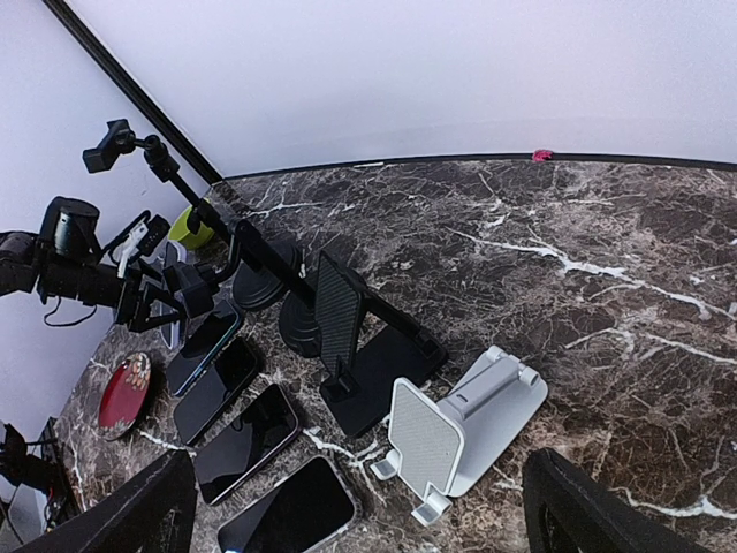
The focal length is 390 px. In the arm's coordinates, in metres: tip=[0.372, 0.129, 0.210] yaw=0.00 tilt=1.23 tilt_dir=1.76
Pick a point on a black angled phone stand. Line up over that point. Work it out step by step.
Black angled phone stand: pixel (357, 391)
Where the gripper would land: (494, 524)
Gap right in the image ≈ -0.080 m
Gap up in the image ≈ 0.108 m
Image right, in the arm's axes = (cos(yaw), sin(yaw)) = (cos(0.00), sin(0.00)) = (1.000, 0.000)
Image up, in the arm's axes = (-sin(yaw), cos(yaw)) = (0.000, 1.000)
Move = gap right × image right + gap up × image up = -0.080 × (1.000, 0.000) + 0.108 × (0.000, 1.000) = (-0.080, 0.108) m
New position = tip + move = (0.372, 0.129) + (-0.080, 0.108) = (0.292, 0.237) m
Length of the move = √((-0.080)² + 0.108²) = 0.134 m
Already lined up (within 0.02 m)? 0.134 ≥ 0.02, so no
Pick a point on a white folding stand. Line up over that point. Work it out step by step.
White folding stand: pixel (449, 440)
Where the gripper would land: (494, 524)
Gap right in the image ≈ -0.008 m
Gap up in the image ≈ 0.049 m
Image right, in the arm's axes = (cos(yaw), sin(yaw)) = (cos(0.00), sin(0.00)) = (1.000, 0.000)
Image up, in the arm's axes = (-sin(yaw), cos(yaw)) = (0.000, 1.000)
Move = gap right × image right + gap up × image up = -0.008 × (1.000, 0.000) + 0.049 × (0.000, 1.000) = (-0.008, 0.049) m
New position = tip + move = (0.372, 0.129) + (-0.008, 0.049) = (0.364, 0.178) m
Length of the move = √((-0.008)² + 0.049²) = 0.050 m
Already lined up (within 0.02 m)? 0.050 ≥ 0.02, so no
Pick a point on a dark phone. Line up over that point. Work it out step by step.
Dark phone: pixel (259, 432)
Where the gripper would land: (494, 524)
Gap right in the image ≈ -0.219 m
Gap up in the image ≈ 0.109 m
Image right, in the arm's axes = (cos(yaw), sin(yaw)) = (cos(0.00), sin(0.00)) = (1.000, 0.000)
Image up, in the arm's axes = (-sin(yaw), cos(yaw)) = (0.000, 1.000)
Move = gap right × image right + gap up × image up = -0.219 × (1.000, 0.000) + 0.109 × (0.000, 1.000) = (-0.219, 0.109) m
New position = tip + move = (0.372, 0.129) + (-0.219, 0.109) = (0.153, 0.238) m
Length of the move = √((-0.219)² + 0.109²) = 0.245 m
Already lined up (within 0.02 m)? 0.245 ≥ 0.02, so no
